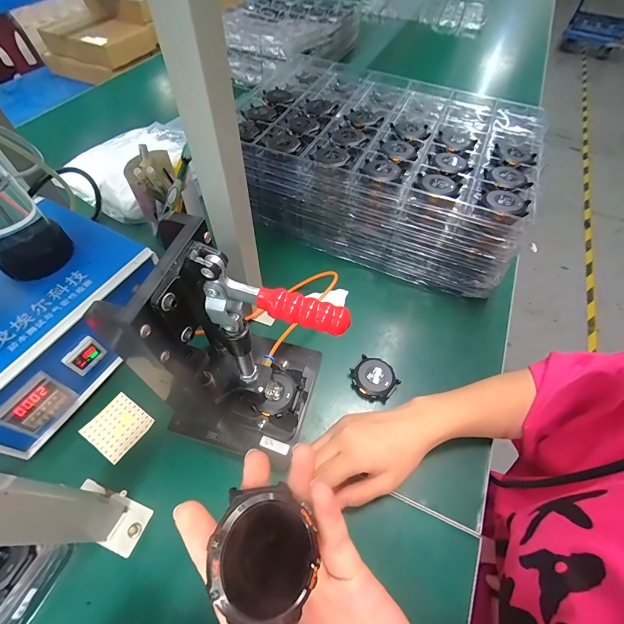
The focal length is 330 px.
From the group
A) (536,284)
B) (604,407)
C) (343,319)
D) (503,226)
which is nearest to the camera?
(343,319)

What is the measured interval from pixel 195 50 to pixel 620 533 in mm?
408

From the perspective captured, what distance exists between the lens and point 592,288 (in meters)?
1.421

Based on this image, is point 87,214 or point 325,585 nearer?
point 325,585

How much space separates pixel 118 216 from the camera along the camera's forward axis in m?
0.524

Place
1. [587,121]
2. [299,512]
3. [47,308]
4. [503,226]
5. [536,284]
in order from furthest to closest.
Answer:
[587,121] → [536,284] → [503,226] → [47,308] → [299,512]

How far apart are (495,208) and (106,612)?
1.790ft

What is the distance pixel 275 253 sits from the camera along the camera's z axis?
1.863ft

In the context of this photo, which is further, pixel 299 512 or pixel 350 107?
pixel 350 107

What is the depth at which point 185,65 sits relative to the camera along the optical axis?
0.699ft

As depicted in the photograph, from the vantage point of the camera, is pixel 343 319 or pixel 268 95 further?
pixel 268 95

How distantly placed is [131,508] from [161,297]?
0.246 metres

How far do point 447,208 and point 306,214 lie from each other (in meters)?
0.195

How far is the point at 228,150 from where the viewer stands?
26.2 cm

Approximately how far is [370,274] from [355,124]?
8.61 inches

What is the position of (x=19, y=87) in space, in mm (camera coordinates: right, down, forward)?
(-1236, -949, 1408)

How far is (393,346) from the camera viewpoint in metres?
0.431

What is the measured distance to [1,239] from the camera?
0.312m

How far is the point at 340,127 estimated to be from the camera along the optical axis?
485 millimetres

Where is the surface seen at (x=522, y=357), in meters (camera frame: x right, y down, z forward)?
(0.772, 0.167, 1.219)

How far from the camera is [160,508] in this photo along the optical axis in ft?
1.064

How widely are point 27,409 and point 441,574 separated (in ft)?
1.328

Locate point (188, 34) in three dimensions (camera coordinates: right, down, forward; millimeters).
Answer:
(-73, -165, 197)
